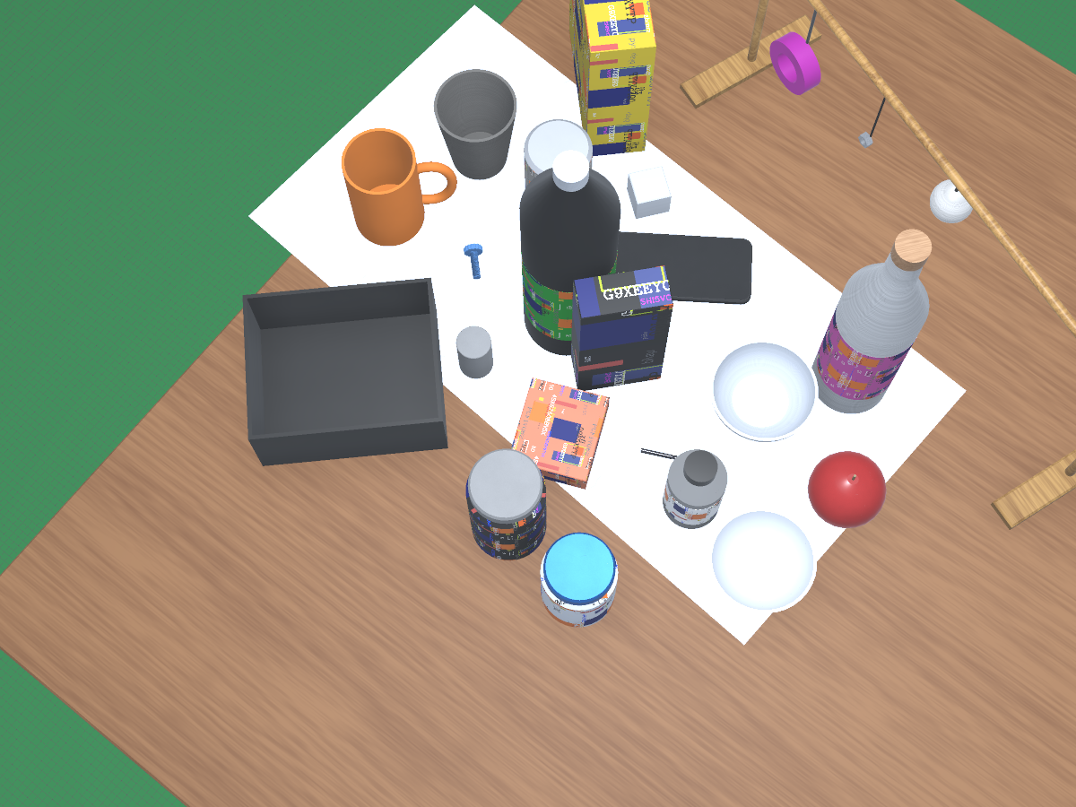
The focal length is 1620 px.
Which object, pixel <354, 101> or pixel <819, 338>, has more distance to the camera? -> pixel <354, 101>
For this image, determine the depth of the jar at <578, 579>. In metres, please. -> 1.43
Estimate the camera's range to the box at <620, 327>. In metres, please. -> 1.45
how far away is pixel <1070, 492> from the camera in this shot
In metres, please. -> 1.55
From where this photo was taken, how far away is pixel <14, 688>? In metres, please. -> 2.28
